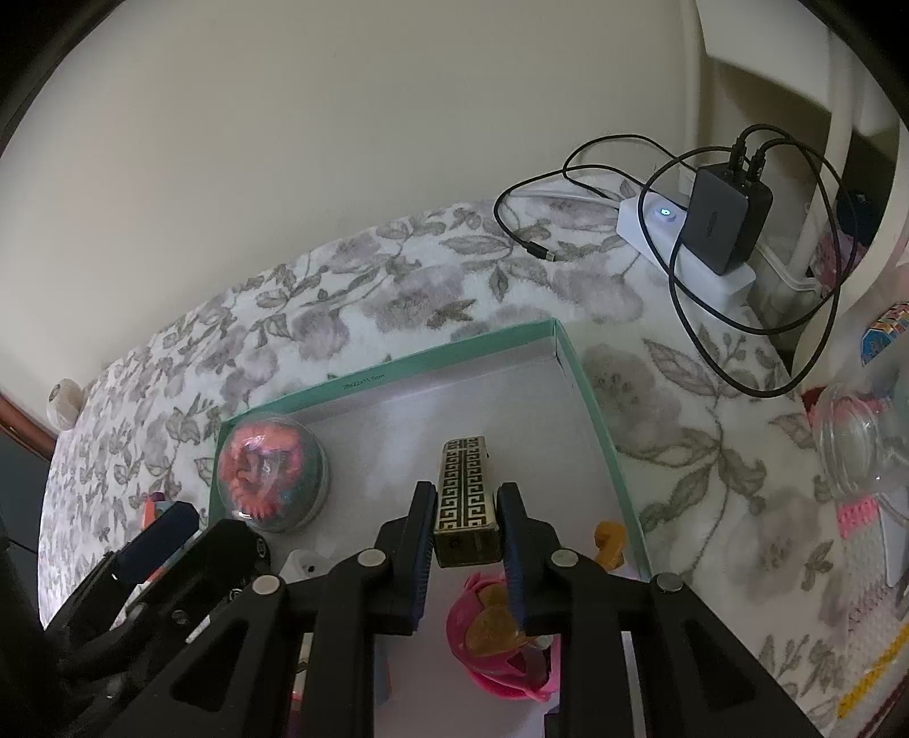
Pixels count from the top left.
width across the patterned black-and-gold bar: 0.019 metres
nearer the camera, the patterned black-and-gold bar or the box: The patterned black-and-gold bar
